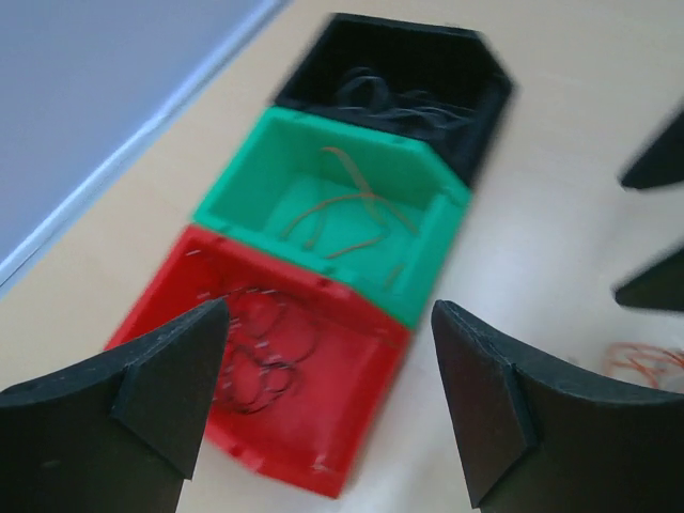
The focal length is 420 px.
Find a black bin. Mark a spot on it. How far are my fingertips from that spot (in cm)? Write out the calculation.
Where the fingertips would meet: at (328, 308), depth ≈ 14.9 cm
Black bin: at (425, 82), depth ≈ 40.0 cm
Ahead = object depth - fingertip depth = 40.0 - 14.9 = 25.1 cm
Right of the fingertips ≈ 8.4 cm
Down from the fingertips ≈ -18.9 cm
Total distance = sqrt(ahead^2 + right^2 + down^2) = sqrt(25.1^2 + 8.4^2 + (-18.9)^2) = 32.5 cm
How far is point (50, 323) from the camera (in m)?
0.399
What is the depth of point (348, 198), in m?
0.385
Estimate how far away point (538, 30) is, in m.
0.429
